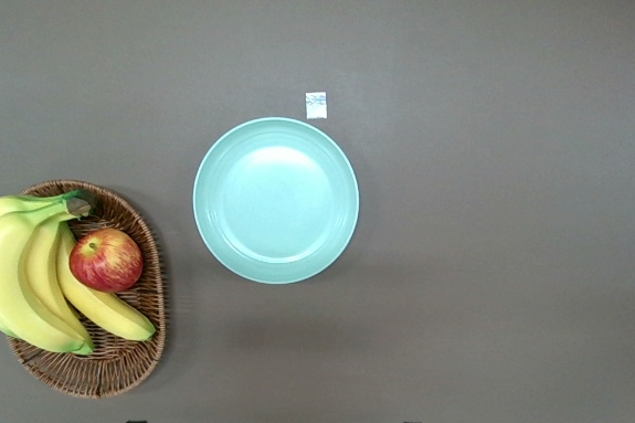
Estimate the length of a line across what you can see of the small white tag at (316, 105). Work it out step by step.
Real size ~ 3.1 cm
Edges: (315, 92), (317, 118)
Size in the image = sqrt((317 - 315)**2 + (118 - 92)**2) = 26 px
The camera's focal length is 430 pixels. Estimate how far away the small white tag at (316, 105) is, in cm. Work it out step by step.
Depth = focal length * real size / size in the image = 430 * 3.1 / 26 = 51.3 cm
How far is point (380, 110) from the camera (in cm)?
51.2
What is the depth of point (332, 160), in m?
0.510
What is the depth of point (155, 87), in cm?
50.6
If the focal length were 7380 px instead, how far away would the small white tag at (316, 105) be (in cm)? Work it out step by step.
Depth = focal length * real size / size in the image = 7380 * 3.1 / 26 = 879.9 cm
